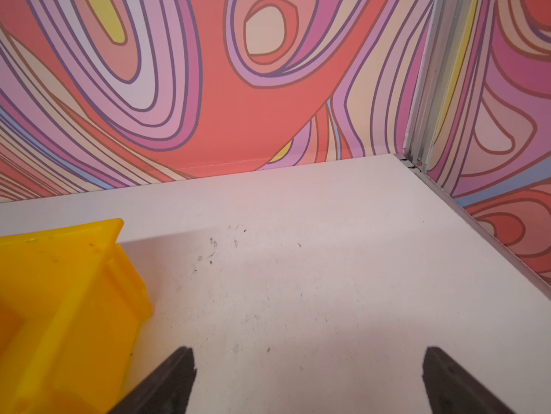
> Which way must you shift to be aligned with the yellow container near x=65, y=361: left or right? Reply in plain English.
Left, no doubt.
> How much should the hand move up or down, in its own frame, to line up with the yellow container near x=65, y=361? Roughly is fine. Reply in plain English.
26 mm down relative to the gripper axis.
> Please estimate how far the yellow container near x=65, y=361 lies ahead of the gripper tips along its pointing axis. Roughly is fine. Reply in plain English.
Something like 19 mm.
